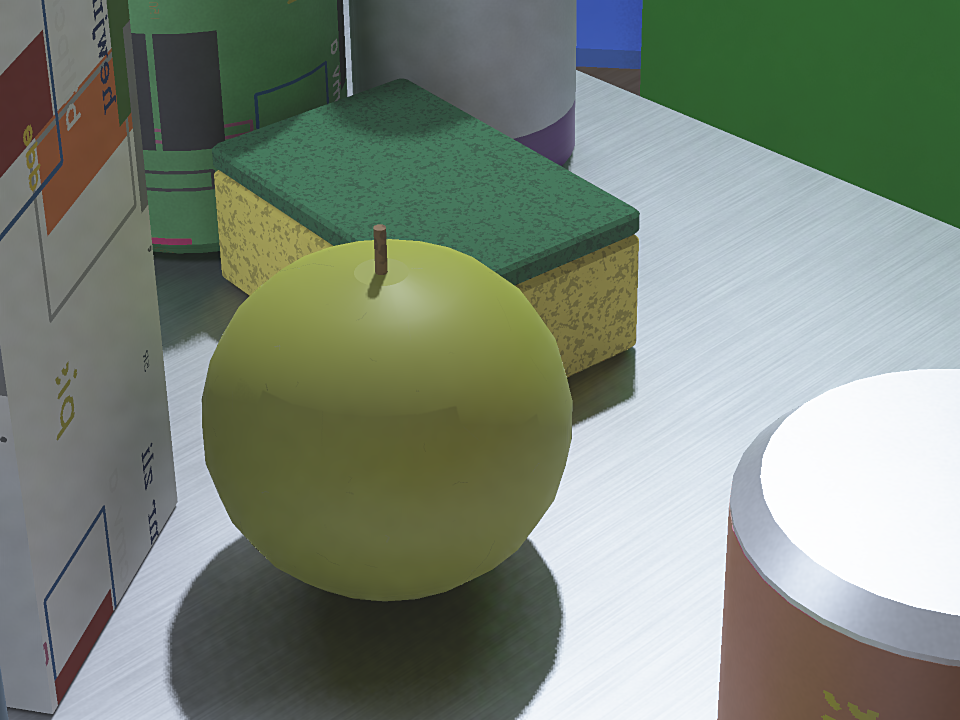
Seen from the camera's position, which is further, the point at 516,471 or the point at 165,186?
the point at 165,186

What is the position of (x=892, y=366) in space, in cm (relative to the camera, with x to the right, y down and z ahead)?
(9.9, 0.2, 57.7)

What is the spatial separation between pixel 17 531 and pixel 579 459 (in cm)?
14.5

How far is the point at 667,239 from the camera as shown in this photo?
62.9 cm

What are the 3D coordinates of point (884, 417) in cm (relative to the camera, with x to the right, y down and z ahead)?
(5.8, 0.8, 34.3)

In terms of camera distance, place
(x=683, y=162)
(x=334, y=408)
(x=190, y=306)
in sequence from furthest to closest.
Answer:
(x=683, y=162) → (x=190, y=306) → (x=334, y=408)

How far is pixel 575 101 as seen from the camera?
0.70 m

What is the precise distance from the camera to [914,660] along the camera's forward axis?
306 millimetres

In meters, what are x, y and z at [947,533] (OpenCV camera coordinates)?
(0.062, 0.023, 0.320)

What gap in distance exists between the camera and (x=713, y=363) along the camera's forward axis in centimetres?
57.9

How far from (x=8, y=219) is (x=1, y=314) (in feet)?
0.06

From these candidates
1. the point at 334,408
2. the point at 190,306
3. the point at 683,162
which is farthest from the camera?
the point at 683,162

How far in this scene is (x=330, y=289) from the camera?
0.48m

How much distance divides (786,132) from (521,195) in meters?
0.59

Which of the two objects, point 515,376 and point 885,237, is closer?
point 515,376

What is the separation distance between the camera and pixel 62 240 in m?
0.45

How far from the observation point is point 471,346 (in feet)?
1.54

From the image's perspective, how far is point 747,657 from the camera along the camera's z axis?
331 millimetres

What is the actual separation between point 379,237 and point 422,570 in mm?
66

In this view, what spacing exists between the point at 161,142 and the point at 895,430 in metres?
0.30

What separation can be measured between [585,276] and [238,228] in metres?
0.09

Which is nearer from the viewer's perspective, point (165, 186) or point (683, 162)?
point (165, 186)

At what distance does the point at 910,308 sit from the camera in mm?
599
